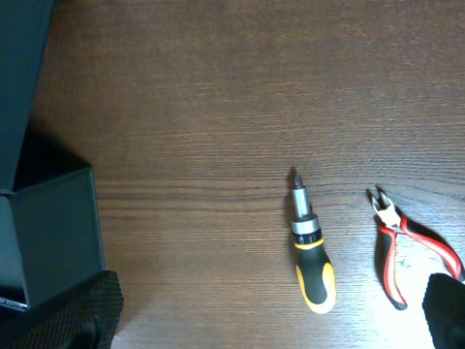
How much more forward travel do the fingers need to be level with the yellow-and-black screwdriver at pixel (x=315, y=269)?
0.13m
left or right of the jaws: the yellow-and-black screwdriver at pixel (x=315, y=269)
right
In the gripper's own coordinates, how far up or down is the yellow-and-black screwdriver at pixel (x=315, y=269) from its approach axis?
down by 0.10m
